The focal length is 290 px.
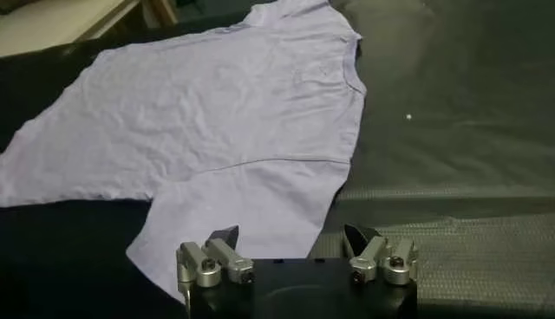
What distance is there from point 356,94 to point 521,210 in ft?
0.653

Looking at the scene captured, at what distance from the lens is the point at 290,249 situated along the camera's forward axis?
24.1cm

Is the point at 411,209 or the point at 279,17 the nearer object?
the point at 411,209

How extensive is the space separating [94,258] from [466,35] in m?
0.518

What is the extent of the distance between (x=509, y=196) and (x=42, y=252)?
0.453m

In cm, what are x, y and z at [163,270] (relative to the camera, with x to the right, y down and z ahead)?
(-10.0, 9.2, 24.4)

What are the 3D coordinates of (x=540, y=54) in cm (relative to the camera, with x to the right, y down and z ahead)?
(30.3, -12.8, 32.8)

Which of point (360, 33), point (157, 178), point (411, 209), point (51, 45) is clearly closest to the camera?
point (411, 209)

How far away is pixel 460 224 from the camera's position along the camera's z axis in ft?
0.750

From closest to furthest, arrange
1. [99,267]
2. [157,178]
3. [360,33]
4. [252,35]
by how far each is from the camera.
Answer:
[99,267] < [157,178] < [360,33] < [252,35]

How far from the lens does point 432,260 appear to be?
0.216 meters

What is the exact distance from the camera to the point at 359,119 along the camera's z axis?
0.321 m

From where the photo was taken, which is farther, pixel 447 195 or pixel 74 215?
pixel 74 215

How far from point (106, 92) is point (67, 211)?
233 millimetres

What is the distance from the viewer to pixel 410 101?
1.064ft

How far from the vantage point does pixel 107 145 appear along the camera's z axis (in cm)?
38.1

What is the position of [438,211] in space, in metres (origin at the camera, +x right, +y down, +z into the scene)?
(0.134, 0.039, 0.239)

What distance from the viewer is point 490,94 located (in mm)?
306

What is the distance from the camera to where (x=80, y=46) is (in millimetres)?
657

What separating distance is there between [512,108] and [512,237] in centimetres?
14.8

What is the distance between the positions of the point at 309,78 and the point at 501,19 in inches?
10.77

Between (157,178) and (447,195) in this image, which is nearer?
(447,195)

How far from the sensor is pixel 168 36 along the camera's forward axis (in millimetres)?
583
